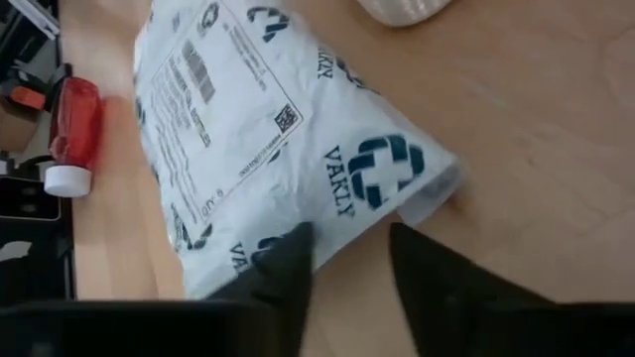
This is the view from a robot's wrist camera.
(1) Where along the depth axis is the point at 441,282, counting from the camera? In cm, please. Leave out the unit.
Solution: 6.7
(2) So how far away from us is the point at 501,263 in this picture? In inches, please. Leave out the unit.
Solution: 4.1
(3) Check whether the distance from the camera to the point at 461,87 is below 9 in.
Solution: yes
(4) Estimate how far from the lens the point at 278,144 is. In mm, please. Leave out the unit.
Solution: 108
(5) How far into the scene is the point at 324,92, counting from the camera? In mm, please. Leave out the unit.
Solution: 105
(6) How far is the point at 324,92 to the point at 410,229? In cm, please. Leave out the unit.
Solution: 5.1
